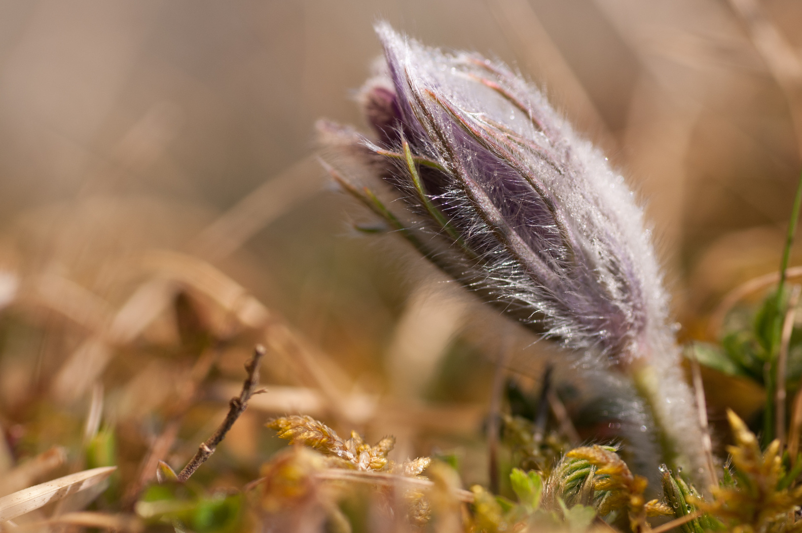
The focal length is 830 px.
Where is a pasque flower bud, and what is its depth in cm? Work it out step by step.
Location: (521, 216)
Edge pixels: (379, 27), (703, 467)
Apparent size = sqrt((703 - 379)^2 + (467 - 27)^2) = 546 px
Physical size ≈ 5.3 cm
Depth = focal length * physical size / apparent size = 830 * 5.3 / 546 = 8.1 cm
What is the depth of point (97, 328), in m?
0.120
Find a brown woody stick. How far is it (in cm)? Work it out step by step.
Location: (229, 418)
Edge pixels: (184, 481), (263, 346)
Apparent size = sqrt((263 - 184)^2 + (481 - 346)^2) = 156 px
Physical size ≈ 1.4 cm
Depth = focal length * physical size / apparent size = 830 * 1.4 / 156 = 7.4 cm
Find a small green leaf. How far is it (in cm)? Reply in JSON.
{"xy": [714, 359], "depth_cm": 9.7}
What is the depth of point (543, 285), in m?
0.080
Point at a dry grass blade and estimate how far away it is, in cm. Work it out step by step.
Location: (386, 481)
Edge pixels: (316, 473), (471, 494)
Apparent size = sqrt((471 - 316)^2 + (494 - 473)^2) = 156 px
Physical size ≈ 1.3 cm
Depth = focal length * physical size / apparent size = 830 * 1.3 / 156 = 6.9 cm
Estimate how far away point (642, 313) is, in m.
0.085
